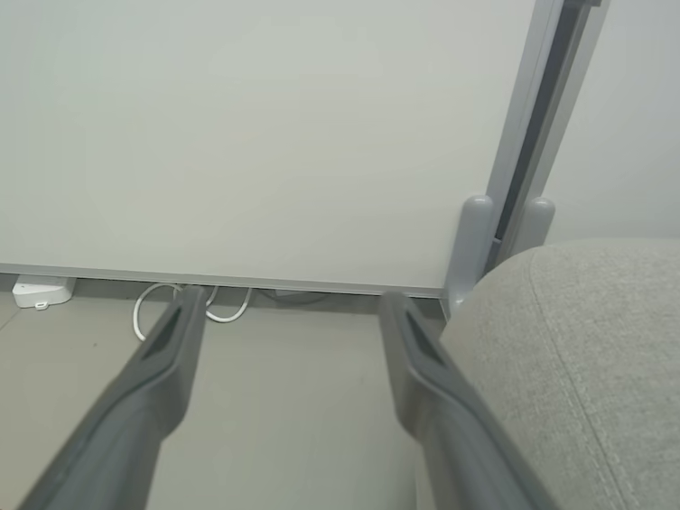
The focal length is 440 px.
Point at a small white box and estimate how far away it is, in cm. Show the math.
Position in the image: (41, 291)
Endpoints: (12, 291), (72, 294)
Apparent size = sqrt((72 - 12)^2 + (294 - 291)^2) = 60 px
Real size: about 10.0 cm
Distance from the camera = focal length * real size / apparent size = 440 * 10.0 / 60 = 73.3 cm
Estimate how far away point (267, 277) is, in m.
0.705
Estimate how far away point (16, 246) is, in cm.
71.9
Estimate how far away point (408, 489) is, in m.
0.511
